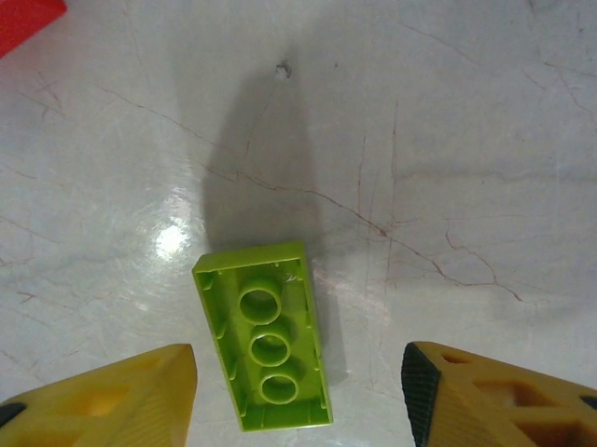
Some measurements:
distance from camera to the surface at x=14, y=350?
13.2 cm
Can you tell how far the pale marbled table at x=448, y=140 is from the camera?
10.0 cm
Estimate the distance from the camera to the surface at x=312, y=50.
9.3 cm
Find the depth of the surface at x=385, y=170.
10.4 cm
